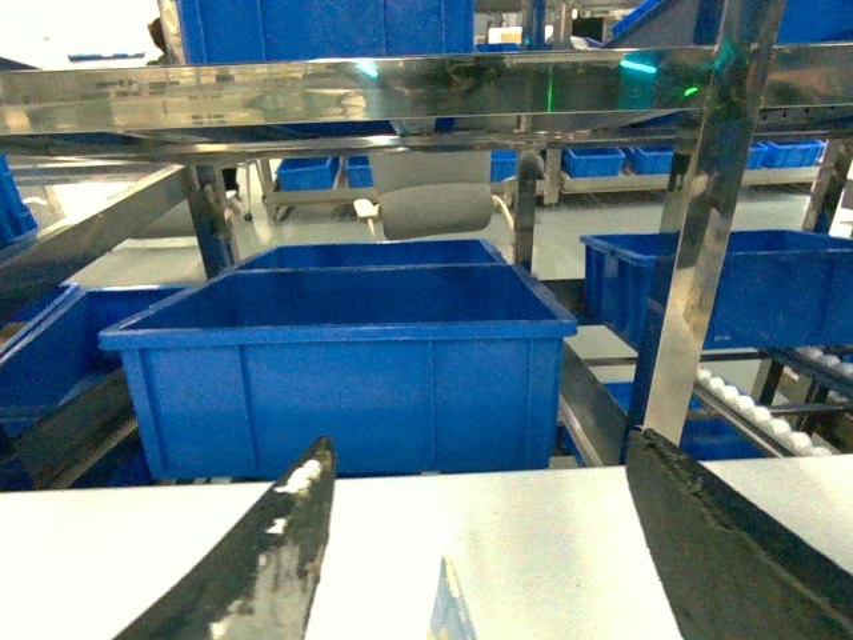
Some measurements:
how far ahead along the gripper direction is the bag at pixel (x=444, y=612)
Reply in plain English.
Only counting the approach direction, the bag at pixel (x=444, y=612) is forward of the fingertip plane by 69 millimetres.
